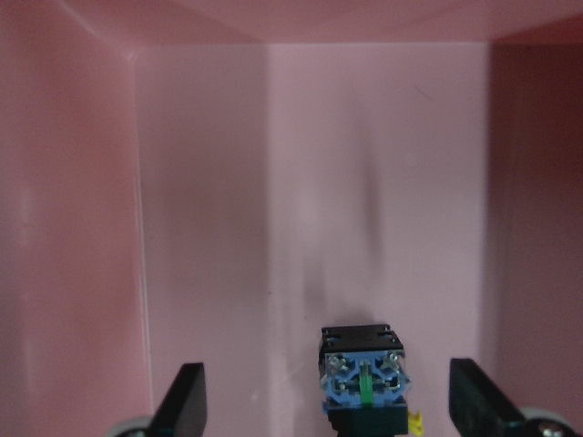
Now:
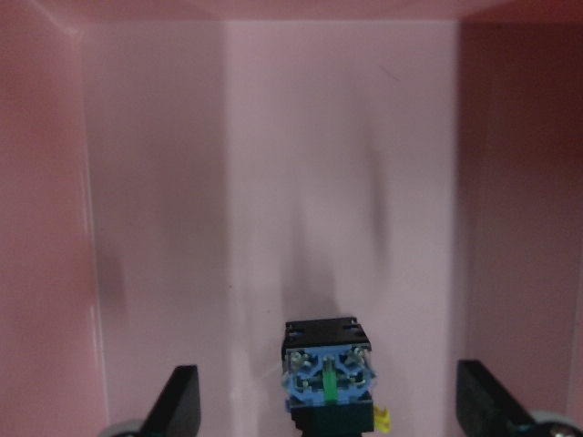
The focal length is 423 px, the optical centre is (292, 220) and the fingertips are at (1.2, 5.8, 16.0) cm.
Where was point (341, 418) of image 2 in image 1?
[376, 420]
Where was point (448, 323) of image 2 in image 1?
[479, 331]
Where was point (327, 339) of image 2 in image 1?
[363, 344]
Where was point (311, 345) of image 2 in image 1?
[349, 350]
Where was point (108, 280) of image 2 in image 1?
[156, 281]
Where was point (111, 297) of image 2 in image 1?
[158, 296]
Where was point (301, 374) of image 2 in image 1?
[338, 378]
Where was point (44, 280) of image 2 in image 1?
[102, 278]
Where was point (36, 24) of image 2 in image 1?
[99, 50]
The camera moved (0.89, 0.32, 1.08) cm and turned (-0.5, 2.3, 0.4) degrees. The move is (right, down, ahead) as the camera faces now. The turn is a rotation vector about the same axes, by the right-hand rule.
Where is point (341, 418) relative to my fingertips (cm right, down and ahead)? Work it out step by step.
Match in image 1: (376, 420)
Lens distortion: small
With the camera's turn undone = (376, 420) rotated by (0.5, -2.3, -0.4) degrees = (360, 414)
Shift in x = 360 - 341 = 19 px
Pixels from centre = 360 - 292 = 68 px
Depth = (focal length × move right - pixels from centre × move ahead) / shift = (423 × 0.89 - 68 × 1.08) / 19 = (376.47 - 73.44) / 19 = 303.03 / 19 = 15.9 cm
Right of the camera = (x - centre x) × depth / focal length = (341 - 292) × 15.9 / 423 = 1.8 cm
Down from the camera = (y - centre y) × depth / focal length = (418 - 220) × 15.9 / 423 = 7.4 cm
Offset = (right, down, depth) - fingertips = (1.8, 7.4, 15.9) - (1.2, 5.8, 16.0) = (0.6, 1.6, -0.1) cm
Between the fingers? maybe
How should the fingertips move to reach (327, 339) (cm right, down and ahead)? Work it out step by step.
Match in image 1: (363, 344)
Lens distortion: small
With the camera's turn undone = (363, 344) rotated by (0.5, -2.3, -0.4) degrees = (346, 339)
Shift in x = 346 - 327 = 19 px
Pixels from centre = 346 - 292 = 54 px
Depth = (focal length × move right - pixels from centre × move ahead) / shift = (423 × 0.89 - 54 × 1.08) / 19 = (376.47 - 58.32) / 19 = 318.15 / 19 = 16.7 cm
Right of the camera = (x - centre x) × depth / focal length = (327 - 292) × 16.7 / 423 = 1.4 cm
Down from the camera = (y - centre y) × depth / focal length = (339 - 220) × 16.7 / 423 = 4.7 cm
Offset = (right, down, depth) - fingertips = (1.4, 4.7, 16.7) - (1.2, 5.8, 16.0) = (0.2, -1.1, 0.7) cm
Between the fingers? maybe
